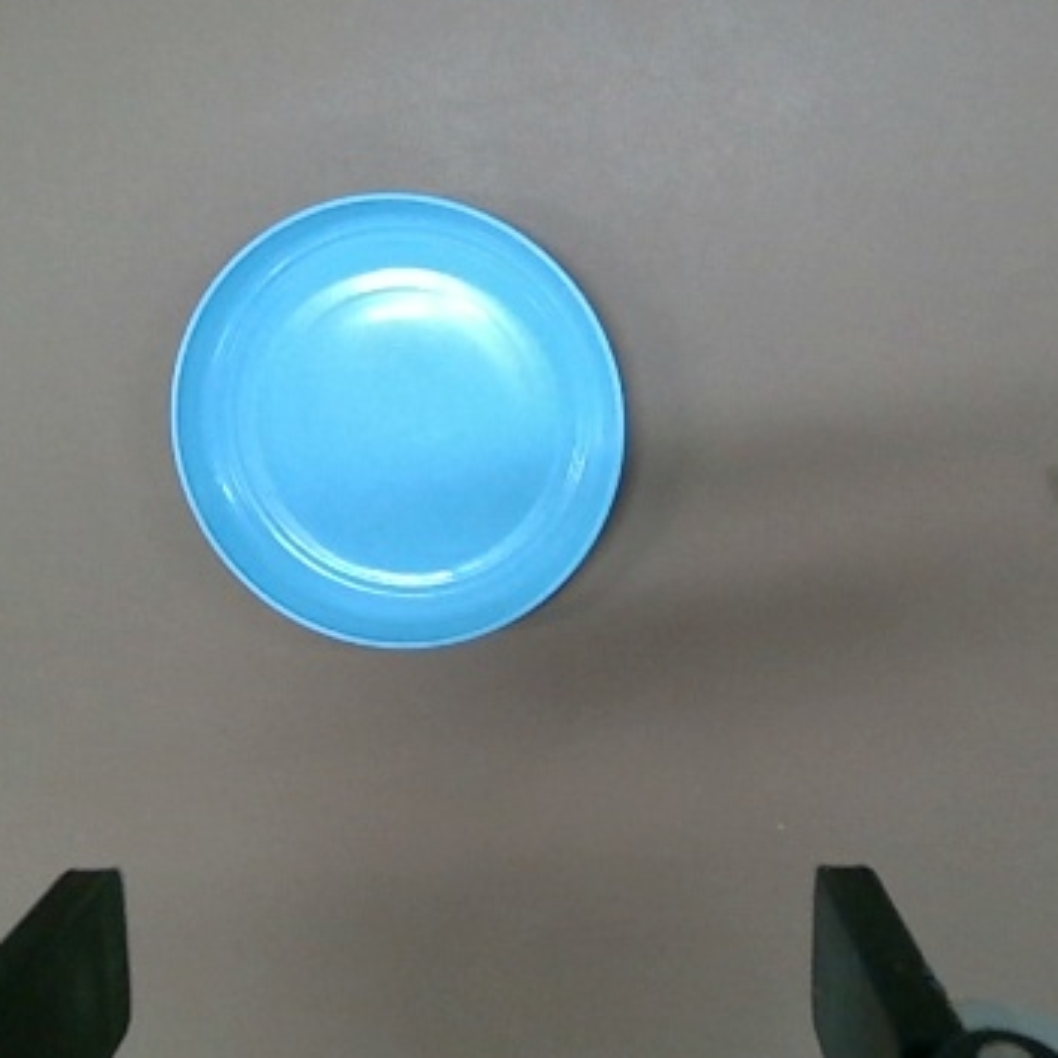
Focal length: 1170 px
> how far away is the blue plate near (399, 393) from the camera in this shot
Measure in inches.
~20.5 inches.
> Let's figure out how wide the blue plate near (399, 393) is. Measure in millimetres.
~199 millimetres.
